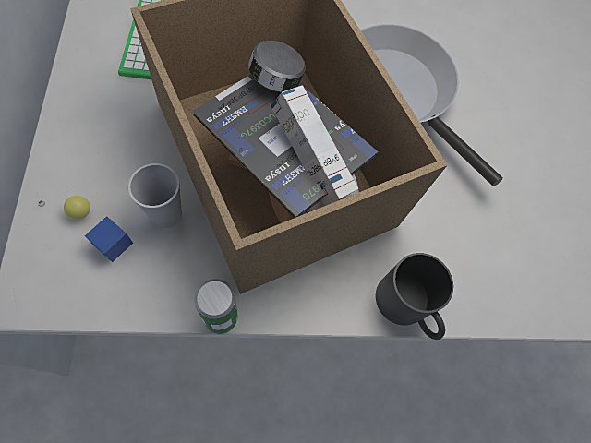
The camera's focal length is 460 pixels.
### which of the cup at (155,192) and the box at (313,144) does the camera see from farther away
the cup

### Does the book at (271,144) appear closer to the camera than the spot at pixel (124,34) in this picture?
yes

### From the camera, how far is the cube at (109,239)?
Approximately 70.6 cm.

### Find out if the spot at pixel (153,419) is farther than 300 cm from the camera
no

### camera to the spot at pixel (292,245) distance pls
Maybe 61.7 cm.

